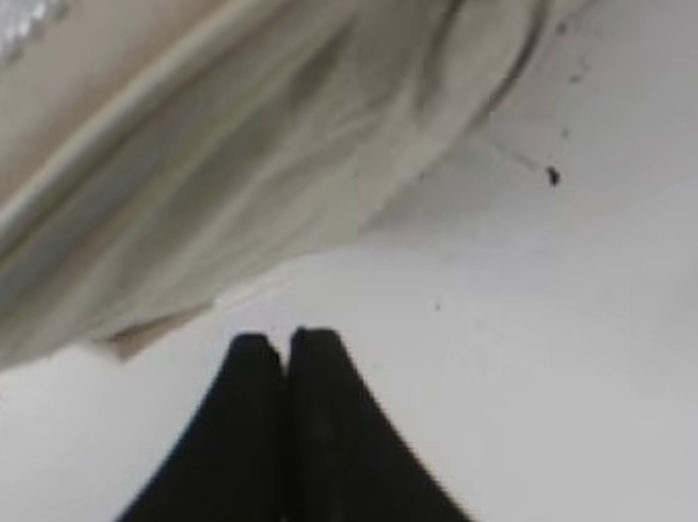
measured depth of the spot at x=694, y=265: 20 cm
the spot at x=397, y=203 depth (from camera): 22 cm
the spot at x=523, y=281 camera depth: 21 cm
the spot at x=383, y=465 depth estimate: 9 cm
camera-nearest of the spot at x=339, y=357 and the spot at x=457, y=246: the spot at x=339, y=357
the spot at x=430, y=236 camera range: 22 cm
